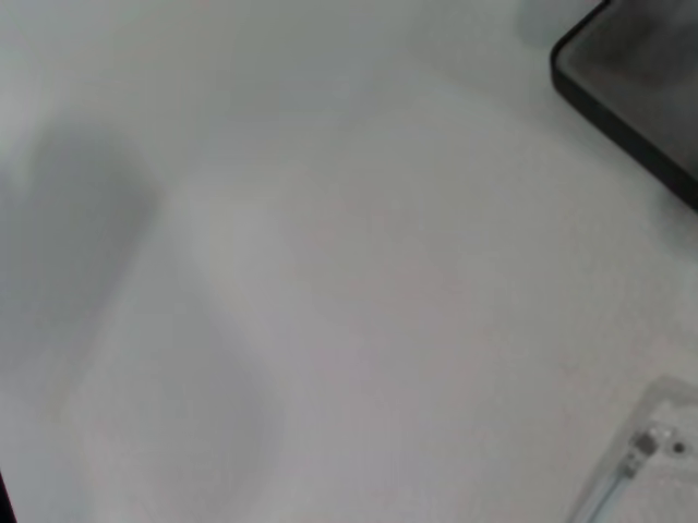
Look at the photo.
Of the spot at pixel (195, 204) and the spot at pixel (388, 411), the camera is closer to the spot at pixel (388, 411).
From the viewpoint of this photo, the spot at pixel (77, 260) is 24.5cm away.
The 3D distance between the spot at pixel (141, 68) and the spot at pixel (195, 204) comes to 6.4cm.
Measured in 3D, the distance from the spot at pixel (388, 411) to the spot at pixel (142, 462) is 8.7cm.
